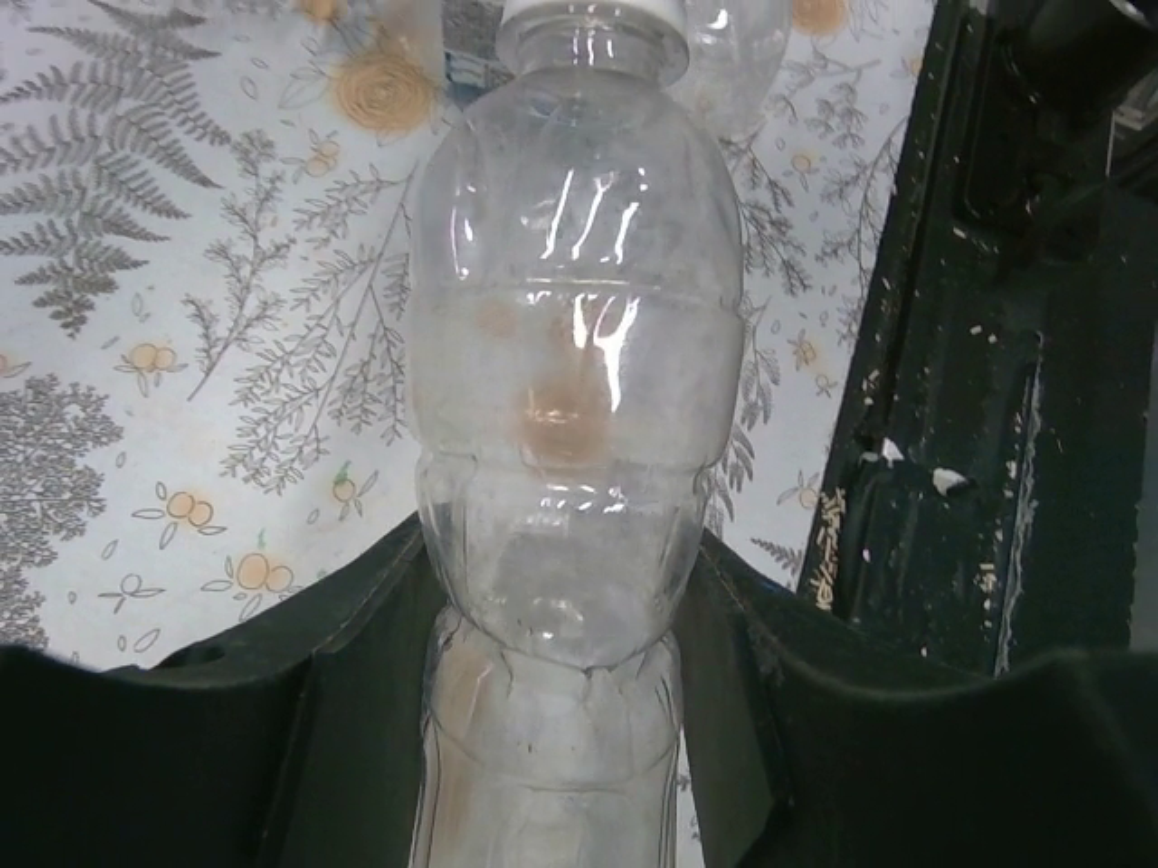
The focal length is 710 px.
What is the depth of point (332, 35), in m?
0.32
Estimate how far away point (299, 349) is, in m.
0.28
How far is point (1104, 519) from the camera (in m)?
0.30
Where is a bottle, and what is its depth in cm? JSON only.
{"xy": [576, 326], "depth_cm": 9.4}
